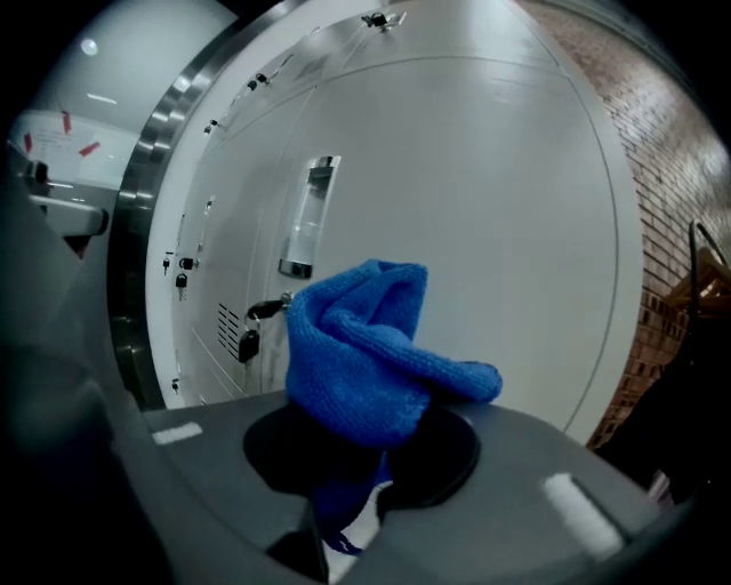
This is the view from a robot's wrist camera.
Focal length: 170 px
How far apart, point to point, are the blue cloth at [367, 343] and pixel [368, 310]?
1.8 centimetres
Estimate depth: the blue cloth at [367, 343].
6.6 centimetres
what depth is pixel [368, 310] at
8.0 centimetres
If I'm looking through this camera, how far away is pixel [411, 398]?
6.3 centimetres
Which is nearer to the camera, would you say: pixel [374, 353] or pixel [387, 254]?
Pixel [374, 353]
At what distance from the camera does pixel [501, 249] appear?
7.7 centimetres
